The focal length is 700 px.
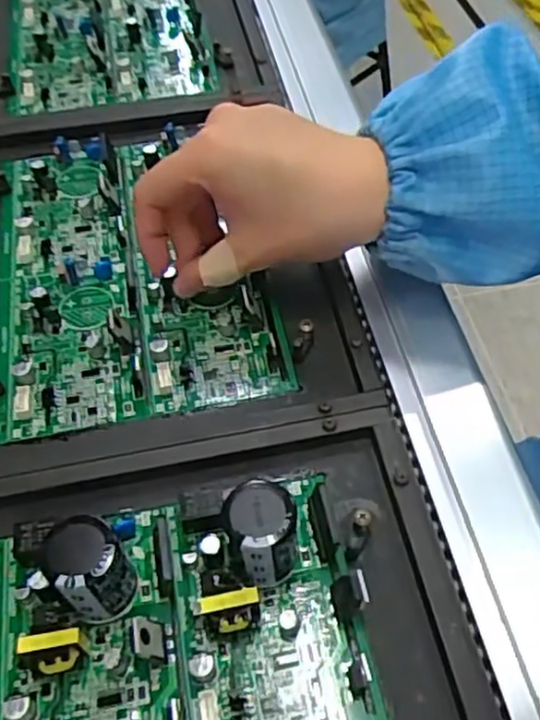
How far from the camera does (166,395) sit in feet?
1.177

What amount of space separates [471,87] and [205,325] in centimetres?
17.8

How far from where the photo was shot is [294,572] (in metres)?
0.299

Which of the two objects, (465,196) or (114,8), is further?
(114,8)

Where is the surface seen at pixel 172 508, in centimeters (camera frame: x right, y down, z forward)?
(-4.5, 6.8, 32.1)

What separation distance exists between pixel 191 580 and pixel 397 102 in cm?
24.2

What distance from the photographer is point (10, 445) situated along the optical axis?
34.5cm

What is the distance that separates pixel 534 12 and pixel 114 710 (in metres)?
2.354

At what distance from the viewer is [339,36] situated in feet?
4.668

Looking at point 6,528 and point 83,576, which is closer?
point 83,576

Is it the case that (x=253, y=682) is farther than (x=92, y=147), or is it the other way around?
(x=92, y=147)

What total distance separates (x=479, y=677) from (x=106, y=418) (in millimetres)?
207

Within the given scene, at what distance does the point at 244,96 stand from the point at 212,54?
63 millimetres

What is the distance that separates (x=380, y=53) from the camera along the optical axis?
158.4cm

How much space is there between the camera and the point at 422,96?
326 millimetres

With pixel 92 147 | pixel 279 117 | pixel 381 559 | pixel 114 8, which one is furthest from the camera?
pixel 114 8

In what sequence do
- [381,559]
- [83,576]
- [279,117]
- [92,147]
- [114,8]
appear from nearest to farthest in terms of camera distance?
[83,576] < [381,559] < [279,117] < [92,147] < [114,8]

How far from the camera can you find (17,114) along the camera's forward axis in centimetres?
51.1

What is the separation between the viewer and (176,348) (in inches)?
14.75

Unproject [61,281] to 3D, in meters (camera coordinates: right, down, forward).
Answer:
(-0.119, -0.045, 0.406)

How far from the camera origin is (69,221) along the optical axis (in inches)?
17.20

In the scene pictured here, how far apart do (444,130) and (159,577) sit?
0.778 ft

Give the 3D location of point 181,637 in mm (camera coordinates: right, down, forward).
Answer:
(-36, 114, 287)
